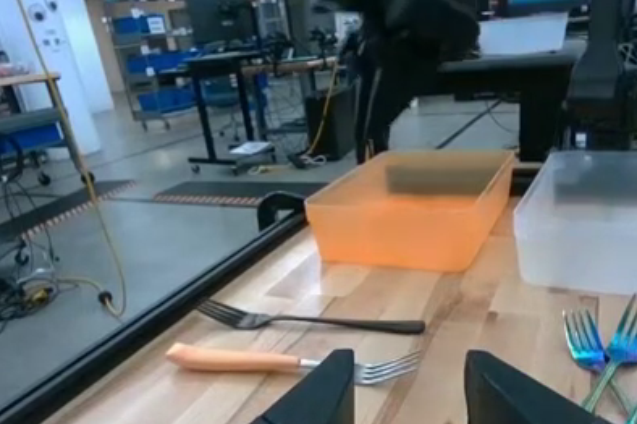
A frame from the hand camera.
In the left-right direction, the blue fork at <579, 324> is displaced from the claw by 161 millimetres to the right.
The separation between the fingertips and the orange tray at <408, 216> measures 411 millimetres.
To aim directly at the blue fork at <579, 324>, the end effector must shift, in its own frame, down.
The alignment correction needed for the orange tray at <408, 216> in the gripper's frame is 32 millimetres to the right and 61 millimetres down.
